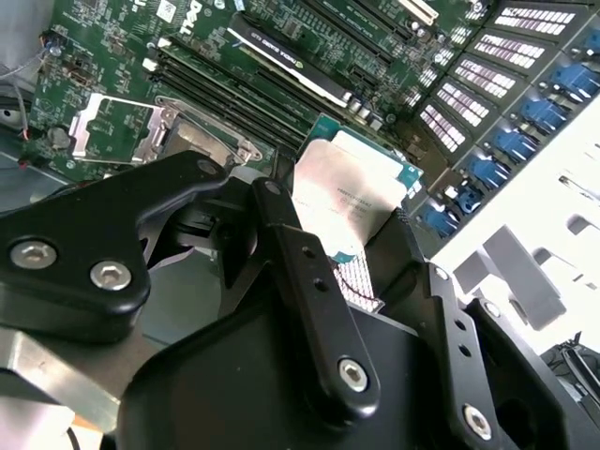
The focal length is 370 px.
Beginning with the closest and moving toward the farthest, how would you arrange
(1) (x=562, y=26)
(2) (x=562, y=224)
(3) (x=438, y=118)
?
1. (1) (x=562, y=26)
2. (3) (x=438, y=118)
3. (2) (x=562, y=224)

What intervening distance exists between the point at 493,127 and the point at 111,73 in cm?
29.2

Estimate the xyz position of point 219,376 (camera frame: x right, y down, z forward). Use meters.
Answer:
(-0.013, 0.025, 0.061)

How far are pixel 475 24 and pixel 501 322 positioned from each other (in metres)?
0.26

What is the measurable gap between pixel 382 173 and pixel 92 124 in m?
0.29

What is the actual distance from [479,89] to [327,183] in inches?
6.58

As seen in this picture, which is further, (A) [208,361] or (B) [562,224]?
(B) [562,224]

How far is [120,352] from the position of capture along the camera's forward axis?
0.214ft

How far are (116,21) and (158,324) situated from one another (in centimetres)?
24.0

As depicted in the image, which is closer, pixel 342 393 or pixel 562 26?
pixel 342 393

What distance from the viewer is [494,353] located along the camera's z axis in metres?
0.10

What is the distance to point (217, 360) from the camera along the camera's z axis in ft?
0.21

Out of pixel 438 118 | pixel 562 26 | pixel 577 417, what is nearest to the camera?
pixel 577 417

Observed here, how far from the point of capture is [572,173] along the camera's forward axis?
35.5cm

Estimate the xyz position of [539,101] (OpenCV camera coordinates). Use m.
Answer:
(0.129, -0.065, 0.197)

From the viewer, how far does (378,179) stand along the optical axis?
0.14m

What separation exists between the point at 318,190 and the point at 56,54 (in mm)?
284

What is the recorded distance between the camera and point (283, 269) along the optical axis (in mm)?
83

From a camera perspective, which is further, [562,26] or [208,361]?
[562,26]

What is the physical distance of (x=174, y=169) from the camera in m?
0.10

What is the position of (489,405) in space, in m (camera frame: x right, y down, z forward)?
(0.039, 0.037, 0.074)

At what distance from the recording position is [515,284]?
0.33m

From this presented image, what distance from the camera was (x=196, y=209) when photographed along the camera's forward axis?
0.341 feet
